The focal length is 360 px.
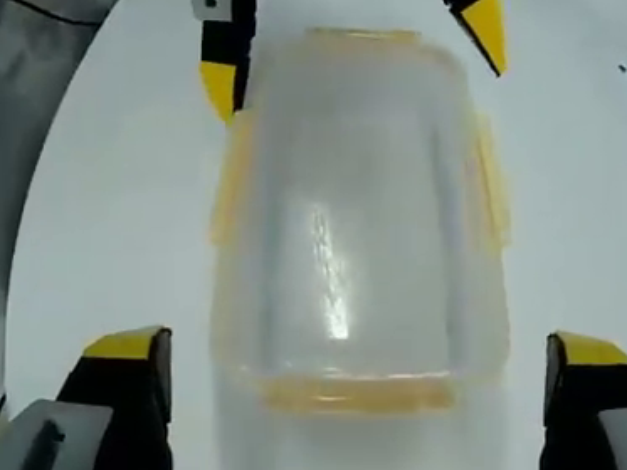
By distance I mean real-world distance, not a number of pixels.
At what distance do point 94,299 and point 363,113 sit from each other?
0.748 feet

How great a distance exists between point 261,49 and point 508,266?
253 millimetres

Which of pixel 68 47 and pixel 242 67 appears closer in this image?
pixel 242 67

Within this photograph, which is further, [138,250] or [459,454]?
[138,250]

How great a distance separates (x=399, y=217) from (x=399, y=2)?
0.229m

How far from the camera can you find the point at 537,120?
0.226 metres

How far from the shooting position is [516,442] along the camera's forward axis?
0.155 metres

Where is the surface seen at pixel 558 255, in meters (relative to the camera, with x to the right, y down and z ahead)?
(0.156, 0.019, 0.190)

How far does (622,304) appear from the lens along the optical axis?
0.172 metres

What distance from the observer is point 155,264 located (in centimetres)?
21.1

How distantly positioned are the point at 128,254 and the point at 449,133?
0.234m

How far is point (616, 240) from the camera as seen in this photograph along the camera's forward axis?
0.615ft

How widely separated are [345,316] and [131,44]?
1.074 ft

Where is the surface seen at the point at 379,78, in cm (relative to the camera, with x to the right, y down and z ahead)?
(4.9, -11.9, 24.9)

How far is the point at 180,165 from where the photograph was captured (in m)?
0.235

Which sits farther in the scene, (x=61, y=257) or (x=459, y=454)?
(x=61, y=257)

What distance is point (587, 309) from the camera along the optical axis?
6.91 inches

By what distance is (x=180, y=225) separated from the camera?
219mm

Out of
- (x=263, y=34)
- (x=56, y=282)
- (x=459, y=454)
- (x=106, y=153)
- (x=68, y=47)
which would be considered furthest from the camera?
(x=68, y=47)

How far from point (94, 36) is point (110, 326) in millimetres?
366

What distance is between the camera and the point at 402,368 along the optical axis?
0.589 ft

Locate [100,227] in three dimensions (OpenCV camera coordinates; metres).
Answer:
(-0.153, 0.000, 0.222)

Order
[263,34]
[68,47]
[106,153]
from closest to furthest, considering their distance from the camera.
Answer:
[106,153] → [263,34] → [68,47]
